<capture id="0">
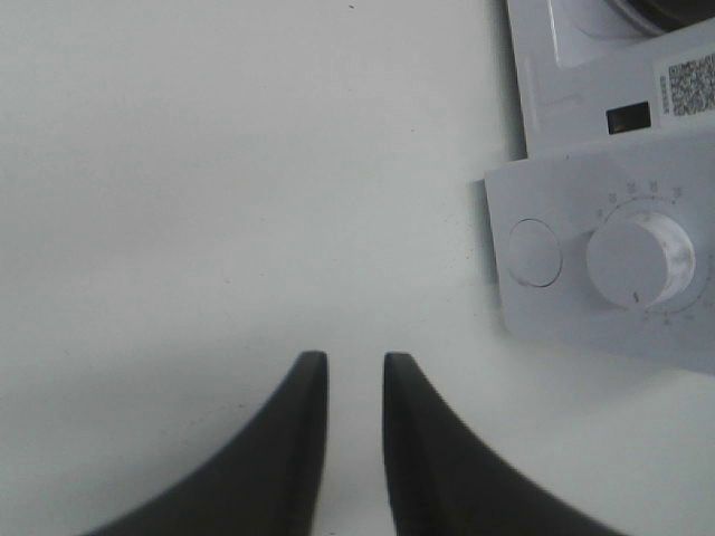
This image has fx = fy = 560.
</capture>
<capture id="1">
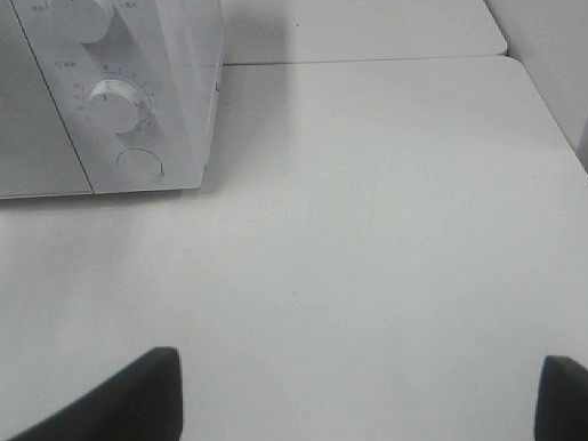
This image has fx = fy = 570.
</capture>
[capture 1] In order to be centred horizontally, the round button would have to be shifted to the right.
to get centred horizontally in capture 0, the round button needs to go left.
